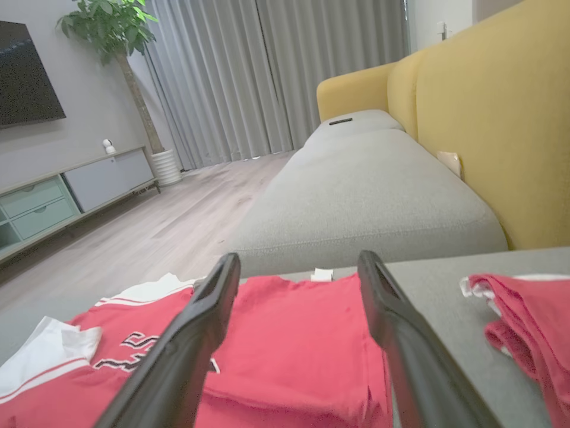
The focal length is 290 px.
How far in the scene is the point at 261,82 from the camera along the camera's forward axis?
3.58 metres

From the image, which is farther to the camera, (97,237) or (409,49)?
(409,49)

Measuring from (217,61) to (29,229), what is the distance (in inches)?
105.97

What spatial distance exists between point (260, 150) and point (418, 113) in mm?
2740

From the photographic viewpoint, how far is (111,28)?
2.82m

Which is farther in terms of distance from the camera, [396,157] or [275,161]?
[275,161]

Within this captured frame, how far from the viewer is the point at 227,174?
324.6cm

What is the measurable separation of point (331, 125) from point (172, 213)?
4.415ft

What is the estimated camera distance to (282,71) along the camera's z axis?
11.460 feet

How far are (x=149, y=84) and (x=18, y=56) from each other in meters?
1.69

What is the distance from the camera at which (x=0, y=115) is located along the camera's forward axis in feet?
6.63

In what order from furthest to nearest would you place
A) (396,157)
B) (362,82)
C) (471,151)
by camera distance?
(362,82) → (396,157) → (471,151)

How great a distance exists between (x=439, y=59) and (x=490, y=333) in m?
1.02

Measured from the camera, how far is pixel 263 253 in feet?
1.93

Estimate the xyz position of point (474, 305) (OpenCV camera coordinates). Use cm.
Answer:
(17.8, 8.5, 26.0)

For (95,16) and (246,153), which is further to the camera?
(246,153)

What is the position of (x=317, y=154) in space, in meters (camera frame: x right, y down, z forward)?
(0.123, -0.224, 1.135)

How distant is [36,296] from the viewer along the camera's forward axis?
143.6cm

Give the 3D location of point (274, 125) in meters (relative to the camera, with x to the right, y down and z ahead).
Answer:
(-0.135, -1.096, 3.732)

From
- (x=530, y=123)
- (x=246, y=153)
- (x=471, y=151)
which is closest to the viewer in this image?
(x=530, y=123)

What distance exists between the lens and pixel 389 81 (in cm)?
224.9

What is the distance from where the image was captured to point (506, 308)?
0.19m

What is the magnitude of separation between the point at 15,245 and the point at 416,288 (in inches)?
93.80
